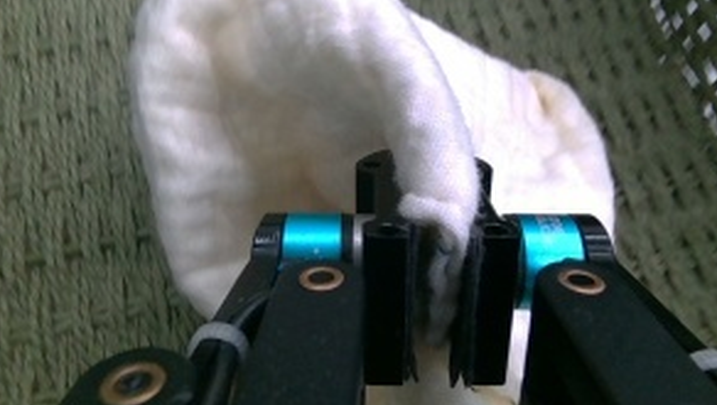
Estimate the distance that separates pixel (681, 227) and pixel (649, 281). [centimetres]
2.3 centimetres.
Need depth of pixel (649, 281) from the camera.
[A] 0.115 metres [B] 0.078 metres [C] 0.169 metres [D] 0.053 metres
C
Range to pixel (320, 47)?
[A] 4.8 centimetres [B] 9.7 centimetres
B
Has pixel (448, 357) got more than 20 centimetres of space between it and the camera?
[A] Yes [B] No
B
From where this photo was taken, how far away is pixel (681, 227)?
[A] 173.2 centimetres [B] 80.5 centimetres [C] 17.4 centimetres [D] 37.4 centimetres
C
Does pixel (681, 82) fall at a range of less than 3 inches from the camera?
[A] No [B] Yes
A
